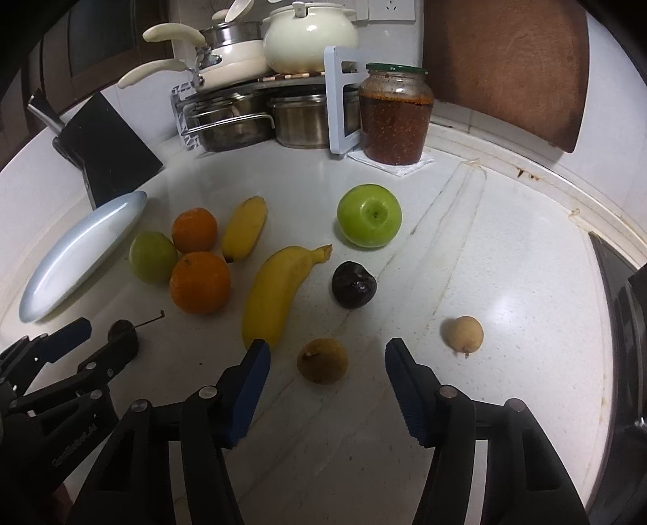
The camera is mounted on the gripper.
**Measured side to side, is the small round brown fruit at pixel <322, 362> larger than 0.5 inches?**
yes

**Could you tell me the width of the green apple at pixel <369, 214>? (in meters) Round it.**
0.05 meters

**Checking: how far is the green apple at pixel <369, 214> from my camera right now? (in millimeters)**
176 millimeters

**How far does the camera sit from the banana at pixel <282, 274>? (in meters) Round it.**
0.16 meters

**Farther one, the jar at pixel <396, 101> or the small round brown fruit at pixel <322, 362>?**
the jar

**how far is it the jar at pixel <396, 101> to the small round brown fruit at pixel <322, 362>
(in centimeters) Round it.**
29 centimeters

